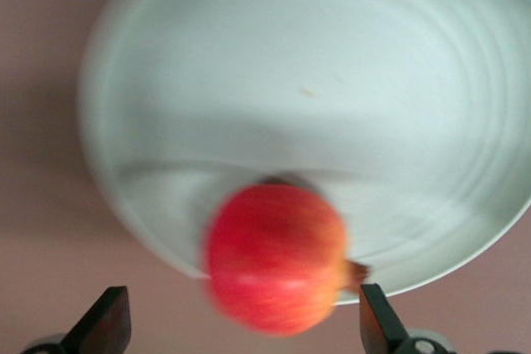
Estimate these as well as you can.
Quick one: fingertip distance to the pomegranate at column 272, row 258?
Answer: 0.021 metres
